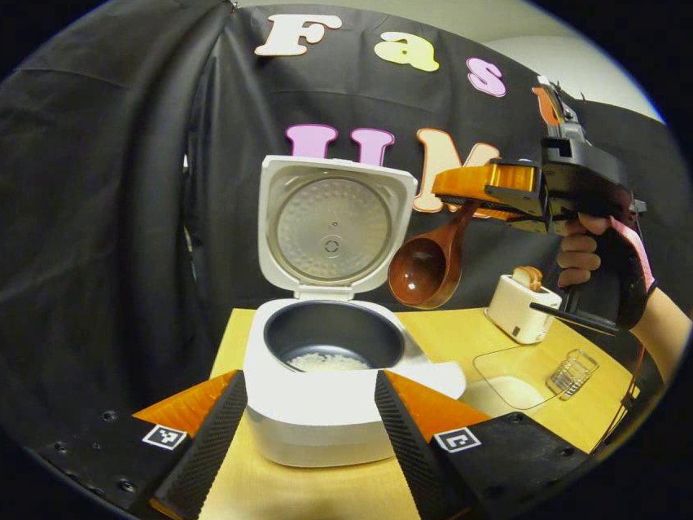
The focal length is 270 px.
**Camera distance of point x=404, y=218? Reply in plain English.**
The depth is 39.4 centimetres.

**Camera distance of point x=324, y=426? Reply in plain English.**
The depth is 15.7 centimetres.

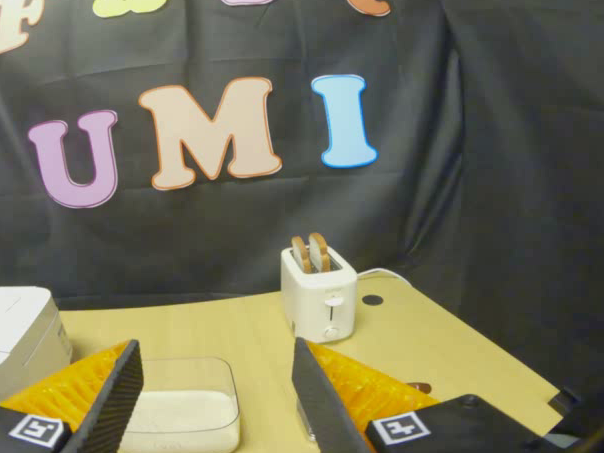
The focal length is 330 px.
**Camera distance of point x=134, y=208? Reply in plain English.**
The depth is 79.1 centimetres.

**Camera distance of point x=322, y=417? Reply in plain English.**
The depth is 10.0 centimetres.

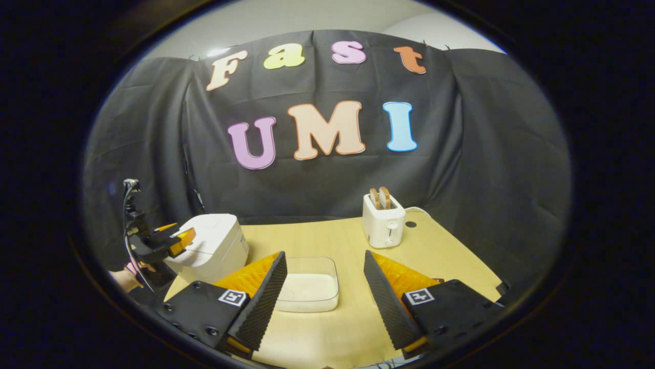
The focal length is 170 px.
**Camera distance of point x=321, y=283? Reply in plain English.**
The depth is 41.1 centimetres.

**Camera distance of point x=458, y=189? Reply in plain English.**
The depth is 81.5 centimetres.

